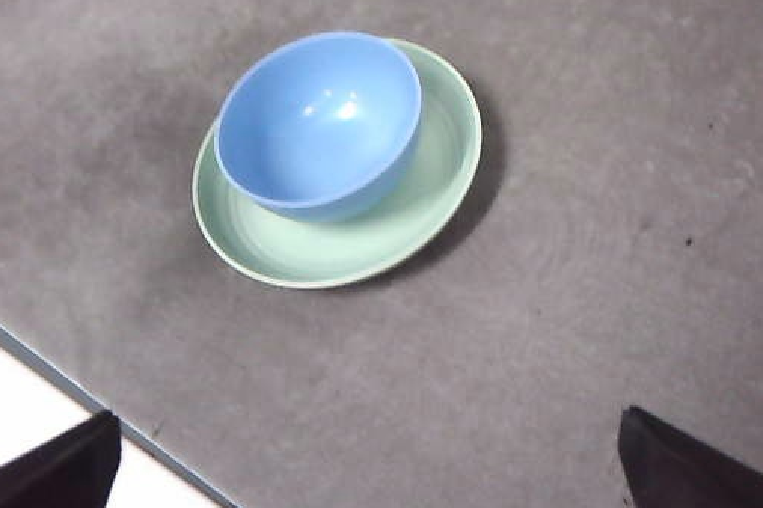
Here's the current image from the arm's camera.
I'm aiming for the green plate seen at <278, 250>: left or right from here?
left

I'm aiming for the bowl seen at <318, 122>: left or right from here?
left

Let me know the depth of the green plate seen at <278, 250>. In meters, please. Number only.
0.450

Is the gripper going to be short of the bowl seen at <318, 122> even after moving 0.7 m in the direction it points? (Y/N)
N

